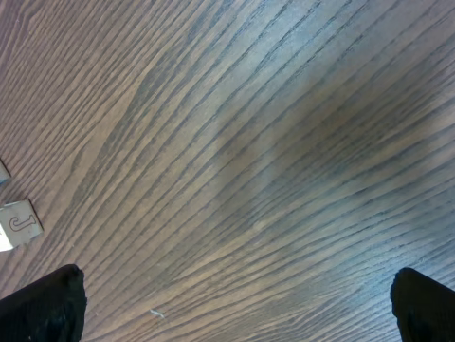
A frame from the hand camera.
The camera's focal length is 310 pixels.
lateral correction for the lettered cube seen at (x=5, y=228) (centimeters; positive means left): +18
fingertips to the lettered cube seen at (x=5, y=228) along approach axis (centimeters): 12
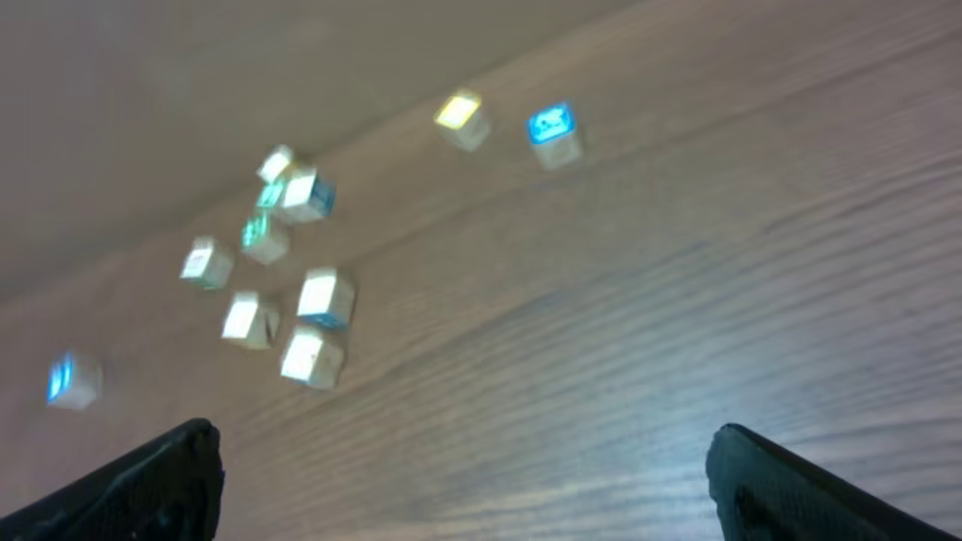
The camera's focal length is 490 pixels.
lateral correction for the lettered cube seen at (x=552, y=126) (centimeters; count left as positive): -5
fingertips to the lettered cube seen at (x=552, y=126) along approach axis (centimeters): 30
